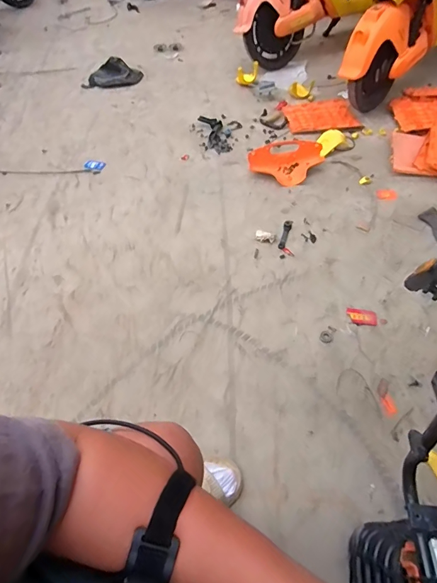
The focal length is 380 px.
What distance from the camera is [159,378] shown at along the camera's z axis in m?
1.005

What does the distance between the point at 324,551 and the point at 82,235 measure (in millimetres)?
1202

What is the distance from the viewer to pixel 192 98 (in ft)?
6.616

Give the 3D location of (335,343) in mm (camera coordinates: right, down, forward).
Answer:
(322, 143, 1035)

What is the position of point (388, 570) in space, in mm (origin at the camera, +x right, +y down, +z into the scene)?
(263, 433, 583)

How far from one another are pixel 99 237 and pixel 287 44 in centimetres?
161.1

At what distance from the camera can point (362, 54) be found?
1.518 metres

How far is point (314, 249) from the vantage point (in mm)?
1266

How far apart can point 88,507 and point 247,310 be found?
0.874m

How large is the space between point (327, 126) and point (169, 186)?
78.3 cm

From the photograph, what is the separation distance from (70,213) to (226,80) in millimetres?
1249

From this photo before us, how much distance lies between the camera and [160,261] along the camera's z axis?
4.172ft

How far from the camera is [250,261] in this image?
49.23 inches

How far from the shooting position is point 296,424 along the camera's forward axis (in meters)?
0.911

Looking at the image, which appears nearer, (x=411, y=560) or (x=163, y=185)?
(x=411, y=560)

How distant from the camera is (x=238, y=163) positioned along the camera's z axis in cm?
160.8

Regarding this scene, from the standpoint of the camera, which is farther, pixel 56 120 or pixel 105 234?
pixel 56 120

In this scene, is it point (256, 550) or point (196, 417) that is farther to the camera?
point (196, 417)

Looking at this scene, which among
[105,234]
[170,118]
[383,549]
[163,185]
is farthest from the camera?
[170,118]

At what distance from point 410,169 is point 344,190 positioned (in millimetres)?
275

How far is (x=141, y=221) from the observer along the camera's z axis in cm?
141.6

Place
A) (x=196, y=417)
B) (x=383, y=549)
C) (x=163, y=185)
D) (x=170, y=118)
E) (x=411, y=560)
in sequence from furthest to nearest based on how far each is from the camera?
(x=170, y=118), (x=163, y=185), (x=196, y=417), (x=383, y=549), (x=411, y=560)

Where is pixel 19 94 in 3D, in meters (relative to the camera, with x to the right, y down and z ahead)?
(-1.165, -1.151, 2.199)
